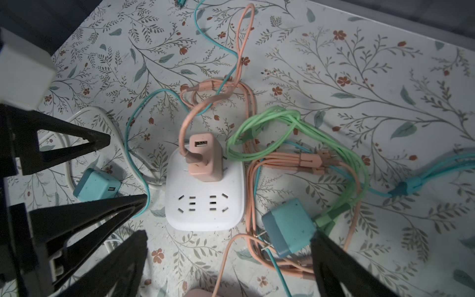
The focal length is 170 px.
Would shifting the teal adapter at (291, 229) to the left, in the camera's view, reduce its clearance from the white power strip at (203, 206)?
A. no B. yes
=> B
Slicing the image top to bottom at a point between the white power strip at (203, 206) and the teal adapter at (291, 229), would the teal adapter at (291, 229) be in the left or right half?
A. right B. left
=> A
